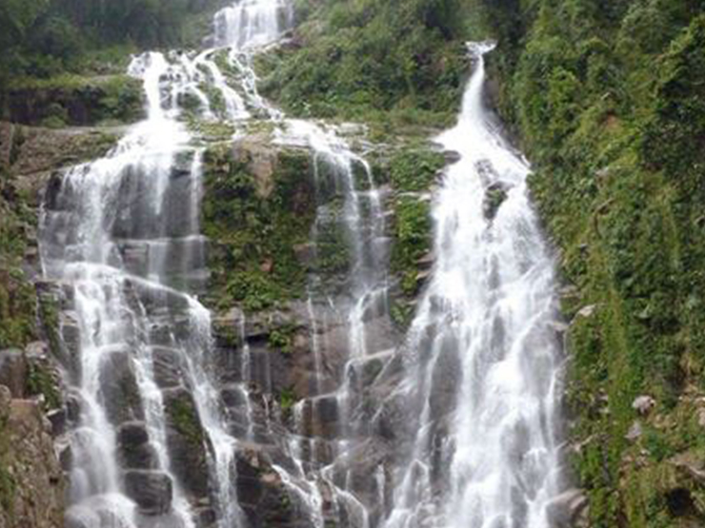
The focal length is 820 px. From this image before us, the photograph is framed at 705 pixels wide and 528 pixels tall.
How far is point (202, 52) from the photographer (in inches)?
1706

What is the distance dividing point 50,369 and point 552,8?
18.3m

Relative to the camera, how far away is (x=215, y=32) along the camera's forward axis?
50813 mm

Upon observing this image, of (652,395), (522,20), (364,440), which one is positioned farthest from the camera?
(522,20)

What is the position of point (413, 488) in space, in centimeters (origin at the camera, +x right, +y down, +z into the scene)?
(126, 468, 1730)

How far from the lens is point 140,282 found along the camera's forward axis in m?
21.0

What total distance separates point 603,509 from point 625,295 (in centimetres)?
393

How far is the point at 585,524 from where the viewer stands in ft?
47.9

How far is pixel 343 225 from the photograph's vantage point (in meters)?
23.4

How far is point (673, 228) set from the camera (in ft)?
49.0

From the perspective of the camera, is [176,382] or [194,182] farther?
[194,182]

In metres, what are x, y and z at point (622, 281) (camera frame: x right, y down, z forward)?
(5.06, 0.32, 15.86)

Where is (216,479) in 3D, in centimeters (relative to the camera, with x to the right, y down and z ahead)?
(-282, 447, 1685)

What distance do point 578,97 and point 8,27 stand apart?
19353 millimetres

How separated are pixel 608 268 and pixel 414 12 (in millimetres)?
20575

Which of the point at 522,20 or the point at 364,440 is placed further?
the point at 522,20

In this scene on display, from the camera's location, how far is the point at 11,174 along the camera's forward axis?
24.8 meters

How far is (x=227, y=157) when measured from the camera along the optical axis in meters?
24.7

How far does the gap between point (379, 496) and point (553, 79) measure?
12382mm

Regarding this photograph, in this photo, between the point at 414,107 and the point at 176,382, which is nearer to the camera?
the point at 176,382

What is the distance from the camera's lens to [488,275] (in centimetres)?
2076

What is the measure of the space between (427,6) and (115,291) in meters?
19.1

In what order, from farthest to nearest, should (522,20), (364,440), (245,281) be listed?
(522,20) → (245,281) → (364,440)
